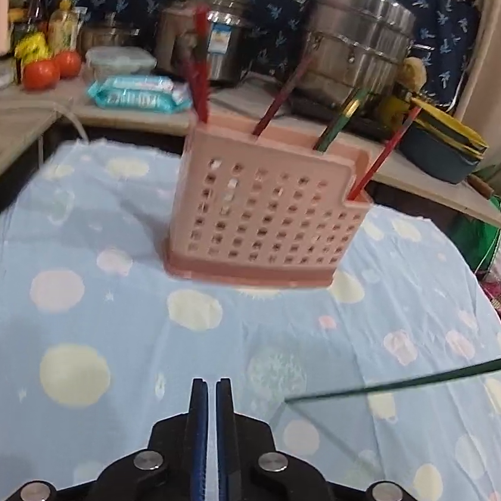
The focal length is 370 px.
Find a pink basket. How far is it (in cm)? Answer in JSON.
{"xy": [263, 211], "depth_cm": 30.3}
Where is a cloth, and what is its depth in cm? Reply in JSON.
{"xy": [64, 340], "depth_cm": 26.7}
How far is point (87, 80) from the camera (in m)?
0.70
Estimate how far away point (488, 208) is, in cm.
73.1
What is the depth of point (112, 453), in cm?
21.8
